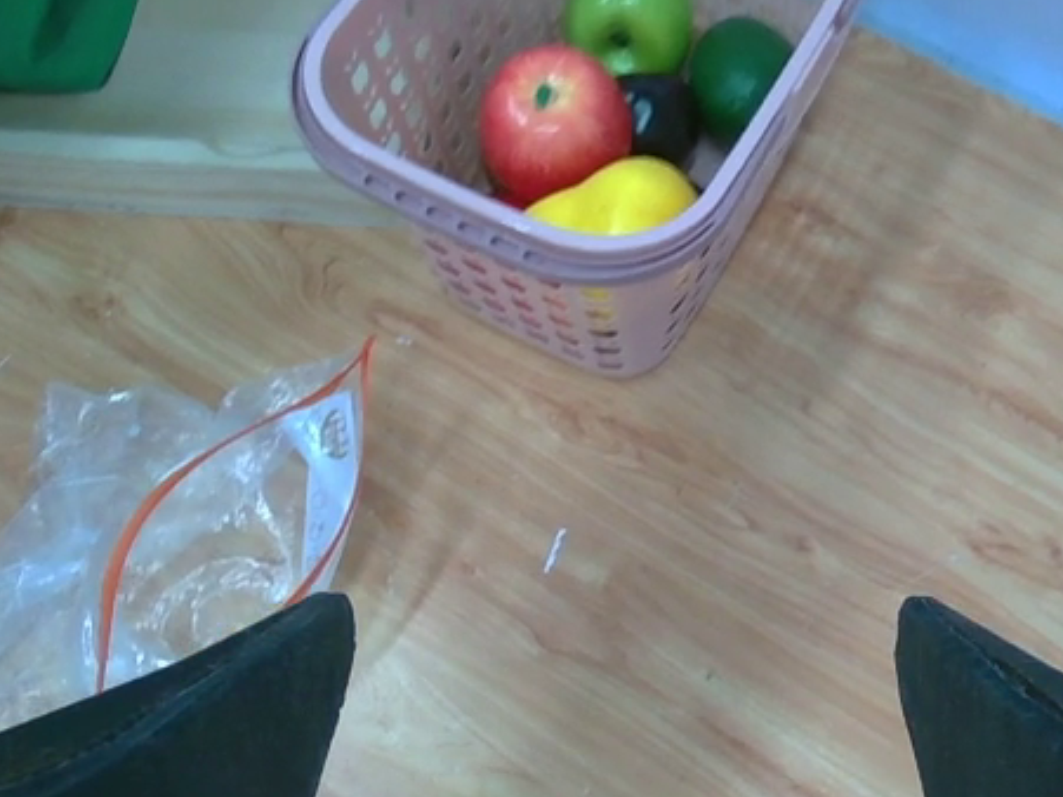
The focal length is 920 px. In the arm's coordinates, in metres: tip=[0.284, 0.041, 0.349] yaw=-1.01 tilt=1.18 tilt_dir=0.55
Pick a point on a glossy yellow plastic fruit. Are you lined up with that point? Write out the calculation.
Glossy yellow plastic fruit: at (635, 192)
Spot straight below the gripper: (631, 747)
Error right in the image ≈ -0.001 m
Error up in the image ≈ 0.244 m
Image right, in the arm's axes = (cos(yaw), sin(yaw)) = (cos(-1.01), sin(-1.01)) = (0.532, -0.847)
Image up, in the arm's axes = (-sin(yaw), cos(yaw)) = (0.847, 0.532)
Move = error right × image right + error up × image up = -0.001 × (0.532, -0.847) + 0.244 × (0.847, 0.532) = (0.206, 0.131) m
New position = tip + move = (0.284, 0.041) + (0.206, 0.131) = (0.490, 0.172) m
Length of the move = √(0.206² + 0.131²) = 0.244 m
Lined up (within 0.02 m)? 0.244 ≥ 0.02, so no
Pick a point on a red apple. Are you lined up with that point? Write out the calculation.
Red apple: at (557, 119)
Spot straight below the gripper: (631, 747)
Error right in the image ≈ -0.039 m
Error up in the image ≈ 0.294 m
Image right, in the arm's axes = (cos(yaw), sin(yaw)) = (cos(-1.01), sin(-1.01)) = (0.532, -0.847)
Image up, in the arm's axes = (-sin(yaw), cos(yaw)) = (0.847, 0.532)
Move = error right × image right + error up × image up = -0.039 × (0.532, -0.847) + 0.294 × (0.847, 0.532) = (0.228, 0.189) m
New position = tip + move = (0.284, 0.041) + (0.228, 0.189) = (0.512, 0.230) m
Length of the move = √(0.228² + 0.189²) = 0.296 m
Lined up (within 0.02 m)? 0.296 ≥ 0.02, so no
